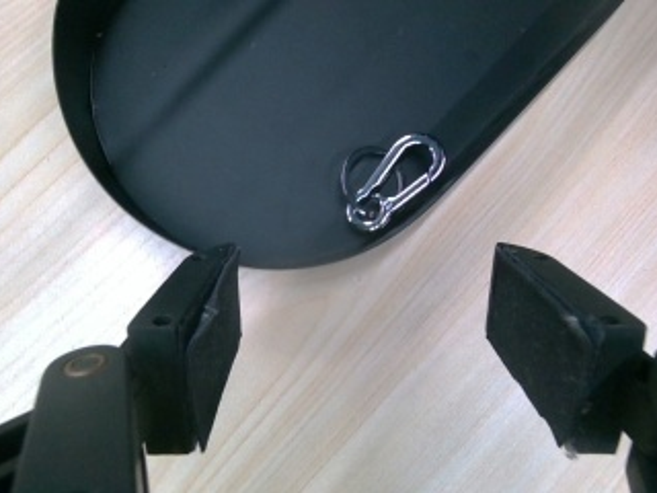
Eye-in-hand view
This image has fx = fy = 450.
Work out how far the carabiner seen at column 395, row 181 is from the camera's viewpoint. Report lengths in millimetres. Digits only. 191
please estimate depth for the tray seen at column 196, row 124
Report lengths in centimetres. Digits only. 18.4
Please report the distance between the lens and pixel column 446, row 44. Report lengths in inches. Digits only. 7.9
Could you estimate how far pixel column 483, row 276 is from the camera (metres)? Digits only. 0.196
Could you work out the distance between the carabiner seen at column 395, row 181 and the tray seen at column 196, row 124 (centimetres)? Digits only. 8.7
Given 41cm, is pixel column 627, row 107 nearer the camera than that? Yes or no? yes
